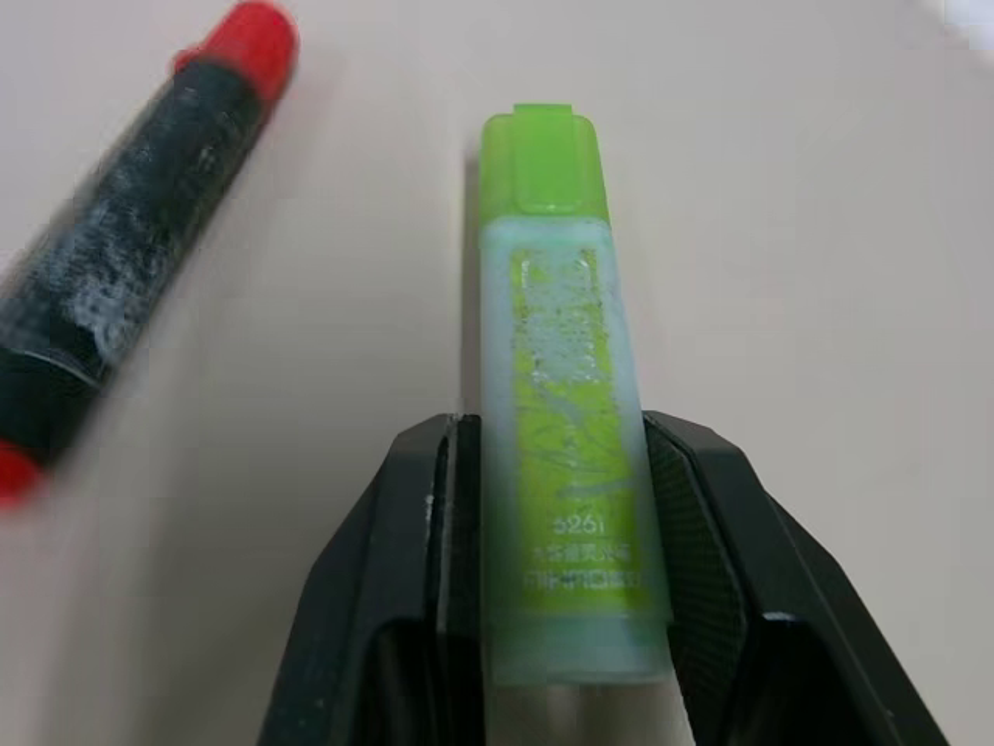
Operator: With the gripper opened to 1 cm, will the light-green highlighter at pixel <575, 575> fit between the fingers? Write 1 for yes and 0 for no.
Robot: 0
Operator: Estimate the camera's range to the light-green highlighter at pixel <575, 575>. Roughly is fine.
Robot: 3 in
